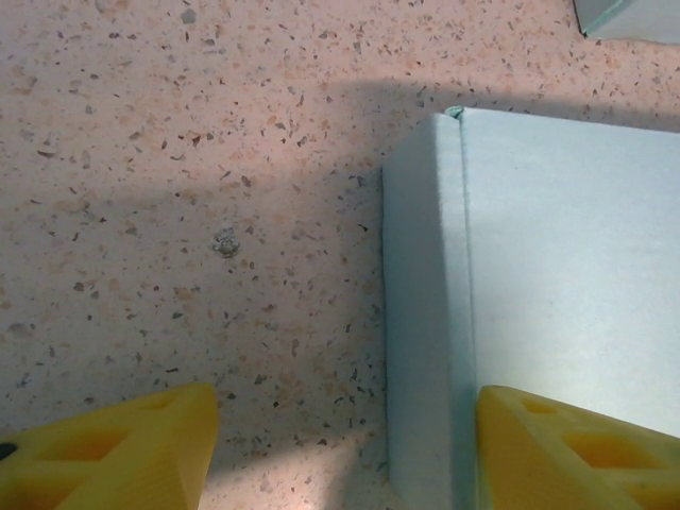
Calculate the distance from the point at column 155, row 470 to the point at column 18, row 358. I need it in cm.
around 7 centimeters

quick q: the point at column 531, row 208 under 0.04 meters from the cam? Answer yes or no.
no

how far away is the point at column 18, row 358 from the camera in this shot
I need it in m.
around 0.10 meters

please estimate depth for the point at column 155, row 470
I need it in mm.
around 67 millimeters

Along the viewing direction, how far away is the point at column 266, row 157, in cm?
around 13 centimeters

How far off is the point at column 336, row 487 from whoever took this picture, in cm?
around 12 centimeters

